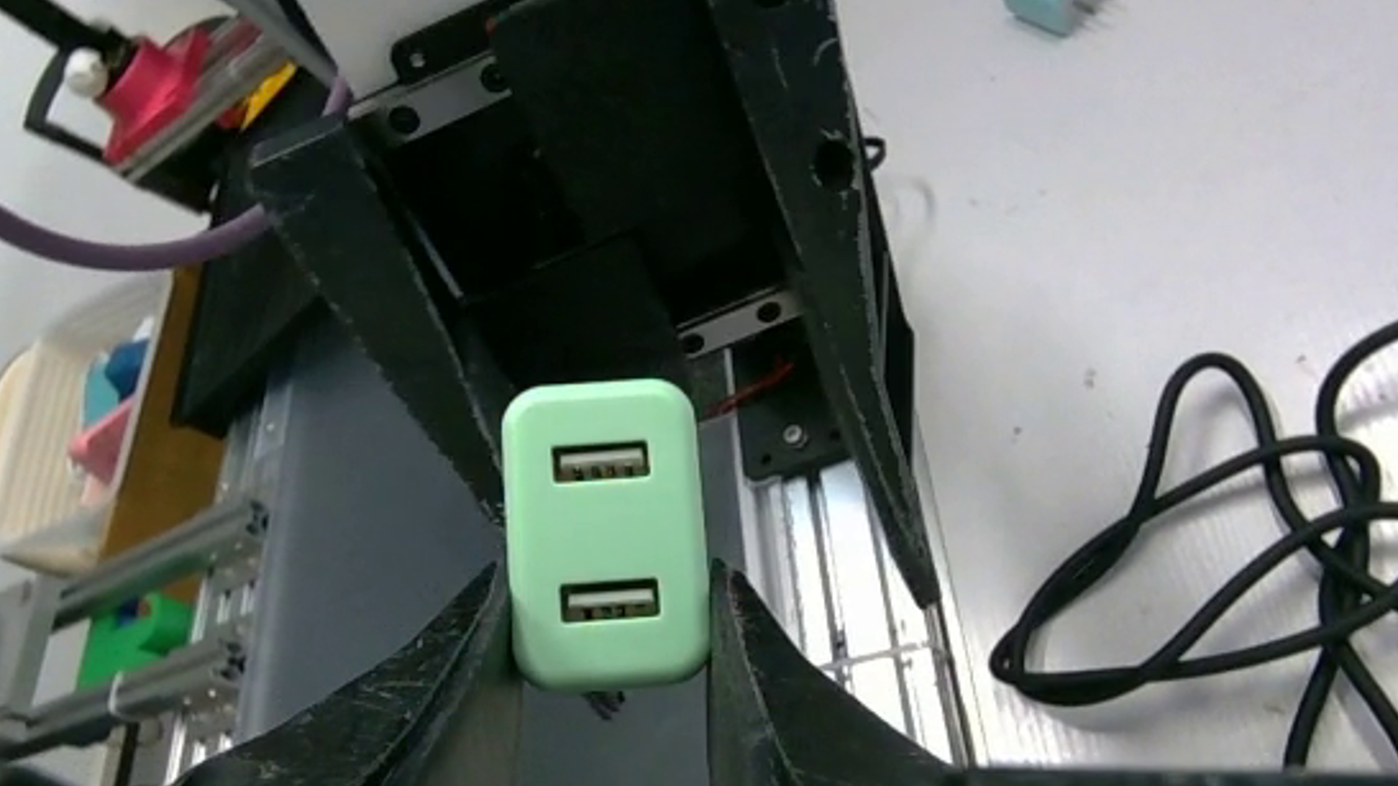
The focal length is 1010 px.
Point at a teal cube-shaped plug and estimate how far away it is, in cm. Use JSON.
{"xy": [600, 459], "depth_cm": 13.6}
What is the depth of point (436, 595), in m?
0.653
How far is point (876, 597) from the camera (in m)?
0.482
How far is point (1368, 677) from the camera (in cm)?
34.2
